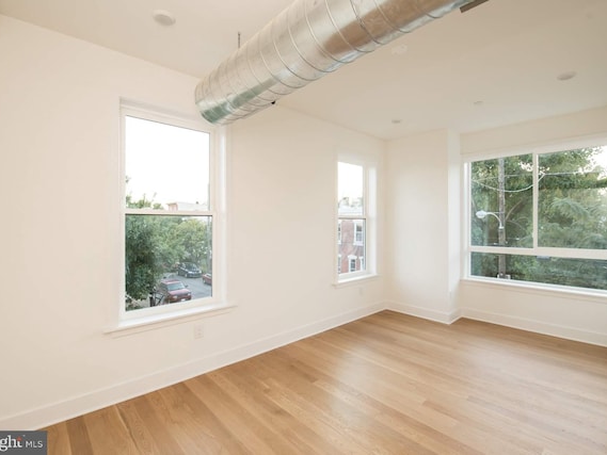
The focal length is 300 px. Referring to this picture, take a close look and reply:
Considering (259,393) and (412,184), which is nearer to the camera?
(259,393)

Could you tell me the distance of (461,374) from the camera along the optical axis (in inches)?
107

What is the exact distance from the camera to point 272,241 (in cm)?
335

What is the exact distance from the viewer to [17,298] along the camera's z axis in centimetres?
205

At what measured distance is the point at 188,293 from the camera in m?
2.90

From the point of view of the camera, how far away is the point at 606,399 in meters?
2.28

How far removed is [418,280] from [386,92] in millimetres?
2746

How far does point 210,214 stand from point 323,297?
5.98ft

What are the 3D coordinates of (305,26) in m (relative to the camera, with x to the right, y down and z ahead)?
(0.01, -1.02, 1.53)

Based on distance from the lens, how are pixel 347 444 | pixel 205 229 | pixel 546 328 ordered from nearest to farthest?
1. pixel 347 444
2. pixel 205 229
3. pixel 546 328

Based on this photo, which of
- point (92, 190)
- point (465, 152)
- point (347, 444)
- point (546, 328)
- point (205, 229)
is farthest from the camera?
point (465, 152)

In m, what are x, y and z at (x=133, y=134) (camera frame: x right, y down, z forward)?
(-1.43, -0.78, 2.60)

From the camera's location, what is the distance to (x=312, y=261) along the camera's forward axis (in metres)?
3.76

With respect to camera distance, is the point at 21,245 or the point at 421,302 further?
the point at 421,302

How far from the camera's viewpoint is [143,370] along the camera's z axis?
2.51 metres

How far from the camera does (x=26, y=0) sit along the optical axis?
1.86 metres

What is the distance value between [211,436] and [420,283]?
11.2 ft

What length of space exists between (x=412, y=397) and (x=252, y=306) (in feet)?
5.61

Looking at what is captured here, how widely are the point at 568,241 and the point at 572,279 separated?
48 centimetres

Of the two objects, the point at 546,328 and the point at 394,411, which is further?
the point at 546,328

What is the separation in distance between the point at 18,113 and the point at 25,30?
551mm

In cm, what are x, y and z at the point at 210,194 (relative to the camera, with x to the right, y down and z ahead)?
(-90, -32, 299)

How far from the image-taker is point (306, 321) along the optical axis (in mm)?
3696
